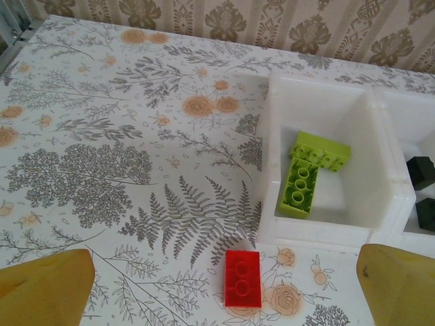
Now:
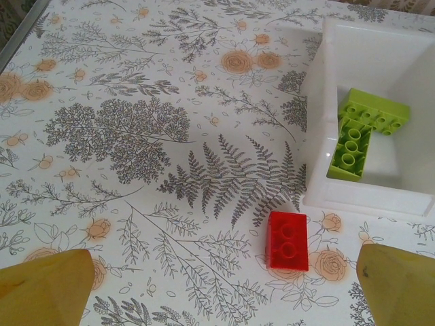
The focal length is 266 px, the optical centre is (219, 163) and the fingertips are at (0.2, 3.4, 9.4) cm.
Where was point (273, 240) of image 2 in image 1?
[228, 278]
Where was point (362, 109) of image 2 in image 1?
[309, 149]
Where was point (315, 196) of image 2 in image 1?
[266, 234]
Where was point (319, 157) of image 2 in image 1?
[266, 199]
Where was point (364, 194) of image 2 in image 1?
[311, 230]
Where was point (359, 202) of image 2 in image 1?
[308, 238]
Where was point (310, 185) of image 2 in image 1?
[260, 223]
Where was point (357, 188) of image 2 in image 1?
[304, 225]
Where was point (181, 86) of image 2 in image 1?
[144, 130]
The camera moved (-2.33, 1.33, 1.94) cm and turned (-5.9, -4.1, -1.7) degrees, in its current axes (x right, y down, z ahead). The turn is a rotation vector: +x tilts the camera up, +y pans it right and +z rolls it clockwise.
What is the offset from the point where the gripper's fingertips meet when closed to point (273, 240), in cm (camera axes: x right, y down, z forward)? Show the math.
Same point in image 1: (228, 278)
Lens distortion: small
Without the rotation = (228, 278) rotated by (5.9, 4.1, 1.7) degrees = (244, 248)
Shift in x = 244 − 273 = -29 px
Pixels from centre = 244 − 219 = 25 px
Depth = (focal length × move right − pixels from centre × move ahead) / shift = (266 × (-2.33) − 25 × 1.94) / (-29) = (-619.78 − 48.5) / (-29) = -668.28 / (-29) = 23.0 cm
Right of the camera = (x − centre x) × depth / focal length = (273 − 219) × 23.0 / 266 = 4.7 cm
Down from the camera = (y − centre y) × depth / focal length = (240 − 163) × 23.0 / 266 = 6.7 cm
Offset = (right, down, depth) − fingertips = (4.7, 6.7, 23.0) − (0.2, 3.4, 9.4) = (4.5, 3.3, 13.6) cm
Between the fingers? no
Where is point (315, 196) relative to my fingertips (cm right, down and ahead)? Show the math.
Same point in image 1: (266, 234)
Lens distortion: small
Without the rotation = (266, 234) rotated by (5.9, 4.1, 1.7) degrees = (283, 208)
Shift in x = 283 − 315 = -32 px
Pixels from centre = 283 − 219 = 64 px
Depth = (focal length × move right − pixels from centre × move ahead) / shift = (266 × (-2.33) − 64 × 1.94) / (-32) = (-619.78 − 124.16) / (-32) = -743.94 / (-32) = 23.2 cm
Right of the camera = (x − centre x) × depth / focal length = (315 − 219) × 23.2 / 266 = 8.4 cm
Down from the camera = (y − centre y) × depth / focal length = (196 − 163) × 23.2 / 266 = 2.9 cm
Offset = (right, down, depth) − fingertips = (8.4, 2.9, 23.2) − (0.2, 3.4, 9.4) = (8.2, -0.5, 13.8) cm
Between the fingers? no
